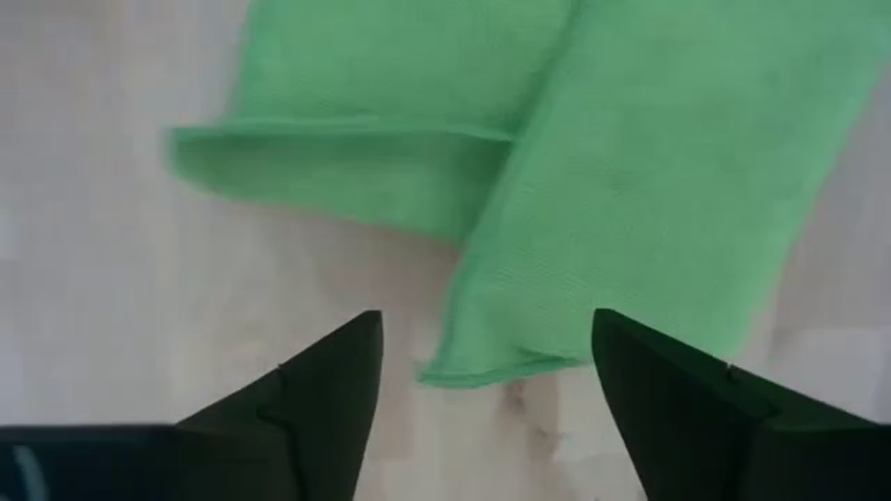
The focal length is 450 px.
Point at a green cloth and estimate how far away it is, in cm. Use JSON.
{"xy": [642, 199], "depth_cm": 14.8}
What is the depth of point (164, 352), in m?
0.17
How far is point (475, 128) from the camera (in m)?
0.15
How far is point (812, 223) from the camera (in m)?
0.16
